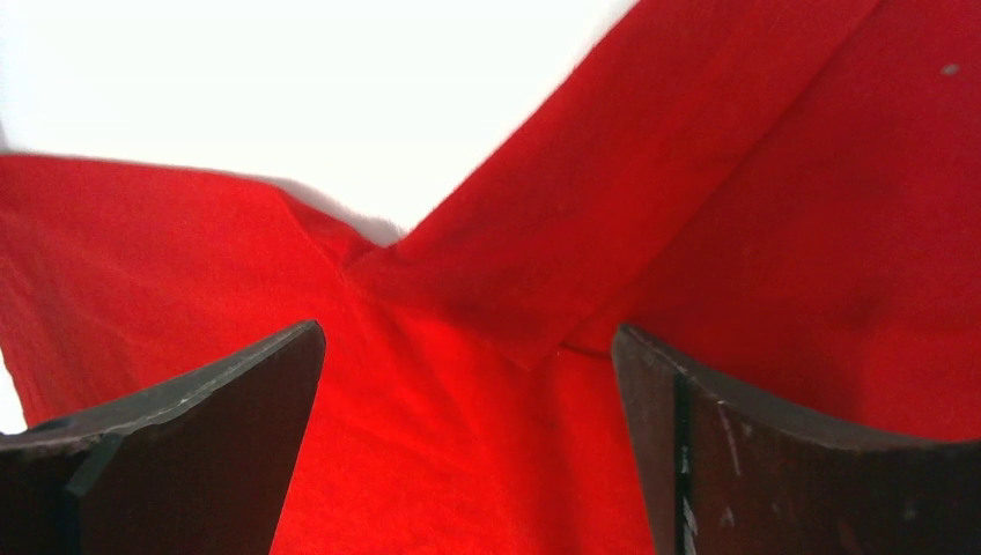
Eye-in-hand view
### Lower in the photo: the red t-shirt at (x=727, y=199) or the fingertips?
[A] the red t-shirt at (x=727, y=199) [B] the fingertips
B

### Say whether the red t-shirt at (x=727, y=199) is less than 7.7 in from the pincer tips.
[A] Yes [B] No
A

